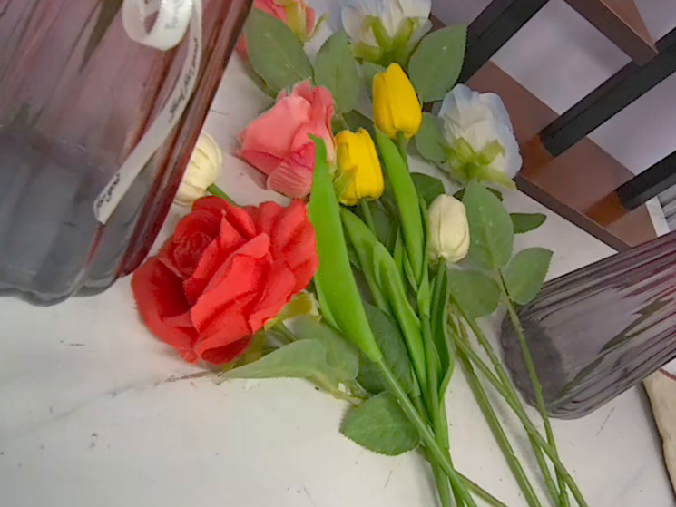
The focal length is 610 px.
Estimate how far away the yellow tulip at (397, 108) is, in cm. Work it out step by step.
Real size ~ 4.9 cm
Edges: (394, 64), (399, 137)
Size in pixels = sqrt((399 - 394)**2 + (137 - 64)**2) = 73 px
Distance from the camera = focal length * real size / size in pixels = 610 * 4.9 / 73 = 40.9 cm
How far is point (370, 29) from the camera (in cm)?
47.4
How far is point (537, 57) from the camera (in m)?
0.691
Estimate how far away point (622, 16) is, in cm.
47.5
